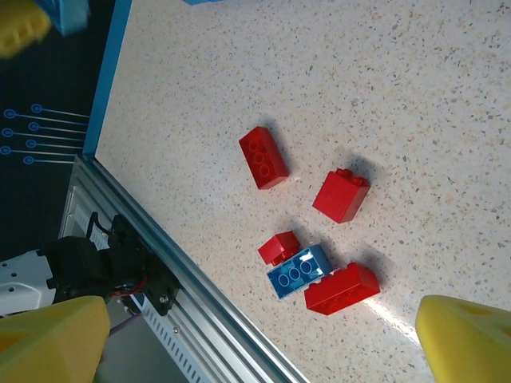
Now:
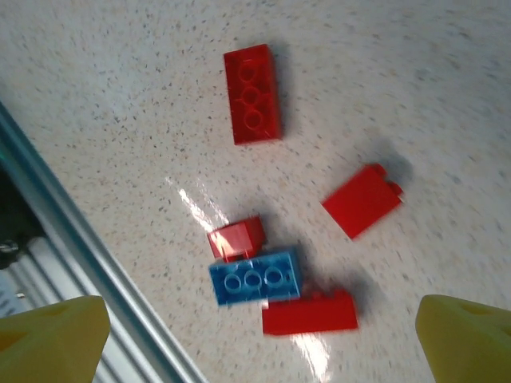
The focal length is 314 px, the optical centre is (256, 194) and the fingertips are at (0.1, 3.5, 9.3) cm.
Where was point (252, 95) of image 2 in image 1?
[260, 157]
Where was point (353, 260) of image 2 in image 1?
[361, 242]
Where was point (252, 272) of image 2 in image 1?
[293, 268]
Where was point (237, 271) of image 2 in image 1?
[284, 271]
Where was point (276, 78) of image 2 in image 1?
[274, 141]
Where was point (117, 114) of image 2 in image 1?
[201, 197]
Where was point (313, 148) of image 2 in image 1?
[309, 174]
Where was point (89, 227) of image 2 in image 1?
[202, 273]
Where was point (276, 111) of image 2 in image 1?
[278, 160]
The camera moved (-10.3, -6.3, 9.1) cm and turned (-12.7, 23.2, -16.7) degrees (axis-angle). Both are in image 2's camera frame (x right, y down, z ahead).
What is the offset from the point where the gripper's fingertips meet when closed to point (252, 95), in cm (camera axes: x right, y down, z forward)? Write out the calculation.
Same point in image 1: (260, 157)
Lens distortion: small
Without the rotation = (260, 157) rotated by (12.7, -23.2, 16.7) degrees = (148, 61)
Parallax in x = 148 - 252 = -104 px
Pixels from centre = 148 - 256 = -108 px
Depth = (focal length · move right - pixels from centre · move ahead) / parallax = (314 · (-10.3) - (-108) · 9.1) / (-104) = (-3234.2 - (-982.8)) / (-104) = -2251.4 / (-104) = 21.6 cm
Right of the camera = (x - centre x) · depth / focal length = (252 - 256) · 21.6 / 314 = -0.3 cm
Down from the camera = (y - centre y) · depth / focal length = (95 - 194) · 21.6 / 314 = -6.8 cm
From the fingertips = (right, down, depth) - fingertips = (-0.3, -6.8, 21.6) - (0.1, 3.5, 9.3) = (-0.4, -10.3, 12.3) cm
Between the fingers? no
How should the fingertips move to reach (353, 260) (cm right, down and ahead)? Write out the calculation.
Same point in image 1: (361, 242)
Lens distortion: small
Without the rotation = (361, 242) rotated by (12.7, -23.2, 16.7) degrees = (224, 180)
Parallax in x = 224 - 353 = -129 px
Pixels from centre = 224 - 256 = -32 px
Depth = (focal length · move right - pixels from centre · move ahead) / parallax = (314 · (-10.3) - (-32) · 9.1) / (-129) = (-3234.2 - (-291.2)) / (-129) = -2943 / (-129) = 22.8 cm
Right of the camera = (x - centre x) · depth / focal length = (353 - 256) · 22.8 / 314 = 7.0 cm
Down from the camera = (y - centre y) · depth / focal length = (260 - 194) · 22.8 / 314 = 4.8 cm
From the fingertips = (right, down, depth) - fingertips = (7.0, 4.8, 22.8) - (0.1, 3.5, 9.3) = (6.9, 1.3, 13.5) cm
Between the fingers? no
